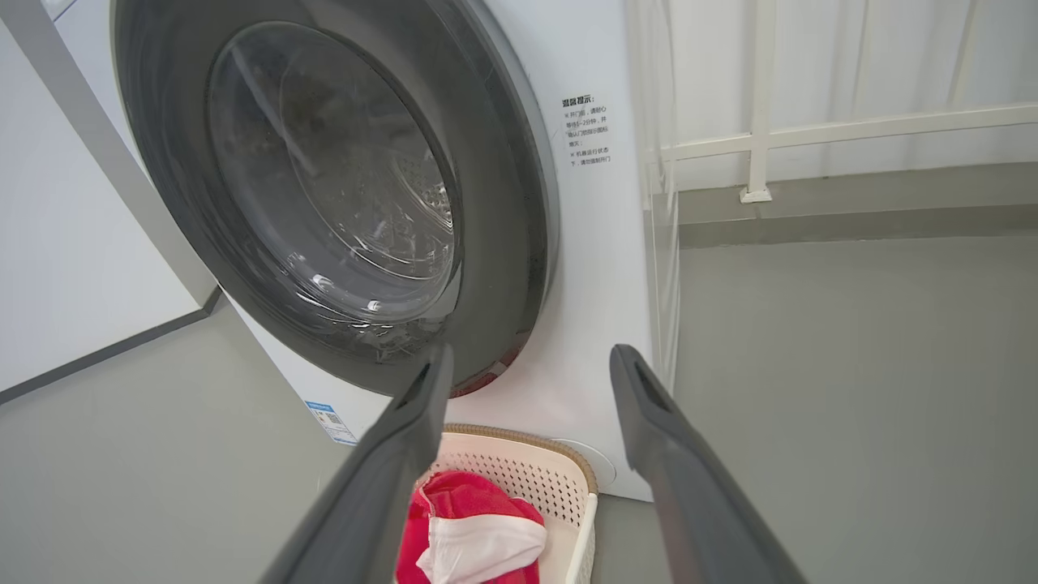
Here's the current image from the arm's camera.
For grasp planning: is the width of the warning sticker at 585,114 less than 2 cm?
no
Assuming the basket at 531,465 stays put, should the white railing at 957,118 be carried down or up in the picture to reach it?
down
Is the white railing at 957,118 a place that the warning sticker at 585,114 reaches by moving closer to the camera or farther from the camera?
farther
Look at the white railing at 957,118: is the basket at 531,465 to its left or its right in the photo?
left
